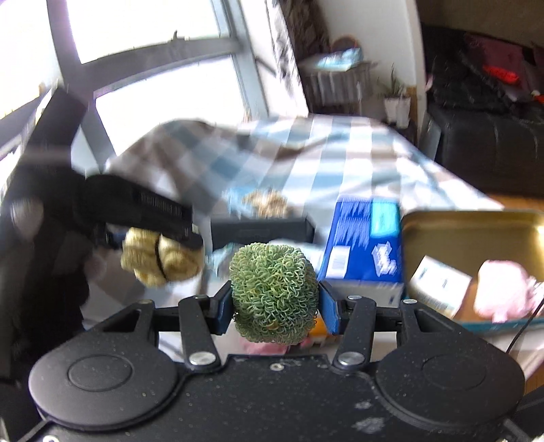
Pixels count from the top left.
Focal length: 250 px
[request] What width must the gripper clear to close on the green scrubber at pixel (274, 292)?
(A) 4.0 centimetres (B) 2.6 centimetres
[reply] A
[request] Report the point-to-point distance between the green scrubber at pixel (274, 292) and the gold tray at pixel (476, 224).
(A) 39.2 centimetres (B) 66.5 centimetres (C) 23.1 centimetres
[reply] A
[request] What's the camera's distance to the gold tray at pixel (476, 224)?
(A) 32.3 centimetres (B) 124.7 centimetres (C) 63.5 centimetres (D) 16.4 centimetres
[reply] A
